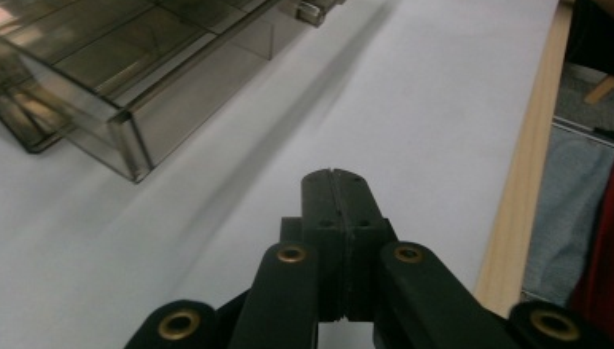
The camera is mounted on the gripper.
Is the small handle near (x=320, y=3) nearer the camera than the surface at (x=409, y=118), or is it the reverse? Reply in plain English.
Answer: Between the small handle near (x=320, y=3) and the surface at (x=409, y=118), the one closer to the camera is the small handle near (x=320, y=3).
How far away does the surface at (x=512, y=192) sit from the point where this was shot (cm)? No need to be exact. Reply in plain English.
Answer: In this image, the depth of the surface at (x=512, y=192) is roughly 17 cm.
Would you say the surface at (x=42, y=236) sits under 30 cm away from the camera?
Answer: Yep
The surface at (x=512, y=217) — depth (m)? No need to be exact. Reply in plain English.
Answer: From the viewpoint of this photo, the surface at (x=512, y=217) is 0.16 m away.
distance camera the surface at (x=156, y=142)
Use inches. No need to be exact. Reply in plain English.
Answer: The camera sees the surface at (x=156, y=142) at a depth of 4 in.
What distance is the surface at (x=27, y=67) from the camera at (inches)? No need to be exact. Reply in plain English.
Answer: The camera is separated from the surface at (x=27, y=67) by 4 in.
